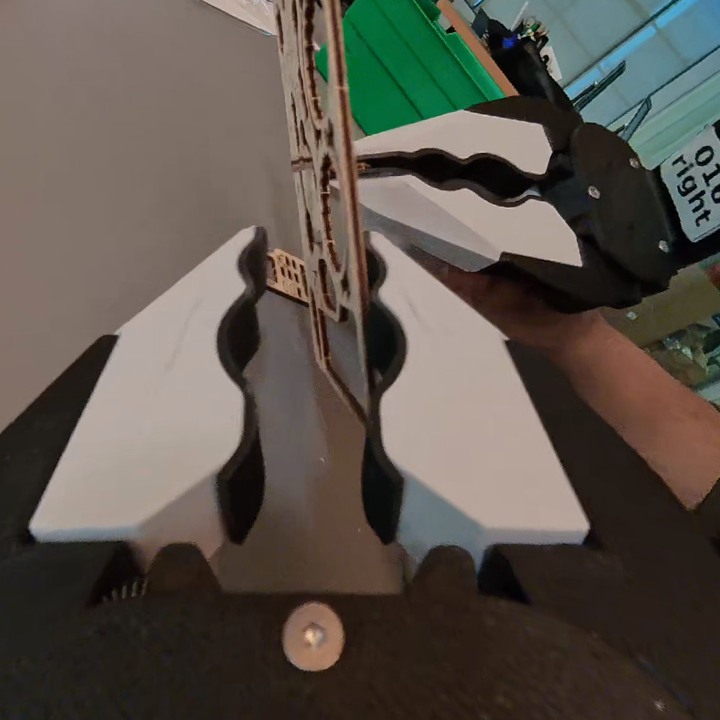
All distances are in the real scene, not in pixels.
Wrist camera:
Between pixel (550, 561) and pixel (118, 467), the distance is 0.055 metres.
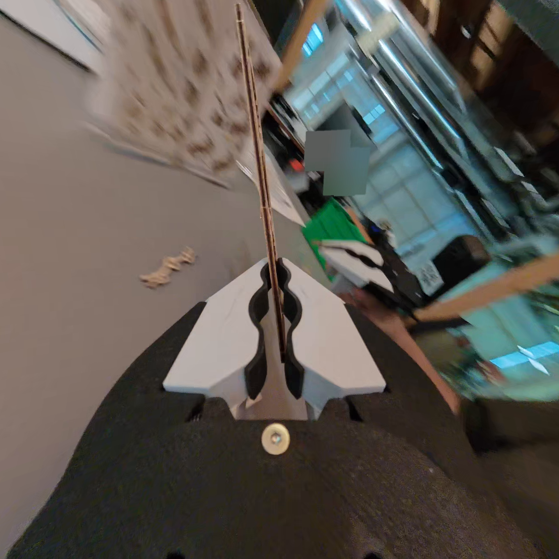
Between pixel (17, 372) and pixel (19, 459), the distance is 0.032 metres.
